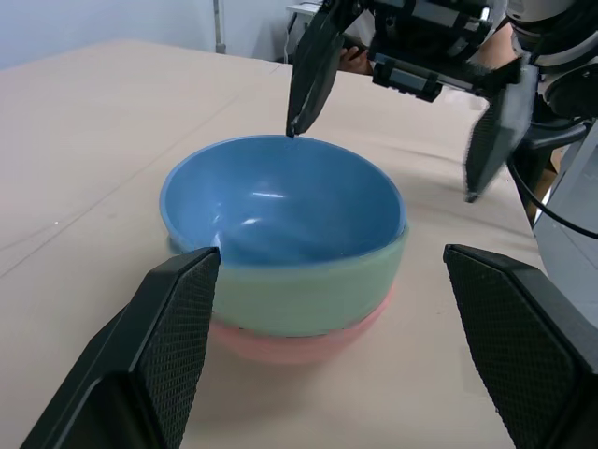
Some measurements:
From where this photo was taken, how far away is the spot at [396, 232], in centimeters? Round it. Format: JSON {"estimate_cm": 21}
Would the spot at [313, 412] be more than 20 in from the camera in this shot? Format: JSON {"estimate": false}
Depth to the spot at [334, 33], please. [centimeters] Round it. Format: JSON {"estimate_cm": 16}
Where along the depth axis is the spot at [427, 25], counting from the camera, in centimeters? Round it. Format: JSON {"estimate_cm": 17}
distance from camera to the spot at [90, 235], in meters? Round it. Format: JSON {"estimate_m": 0.32}
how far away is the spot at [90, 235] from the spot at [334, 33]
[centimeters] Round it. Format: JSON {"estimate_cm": 27}
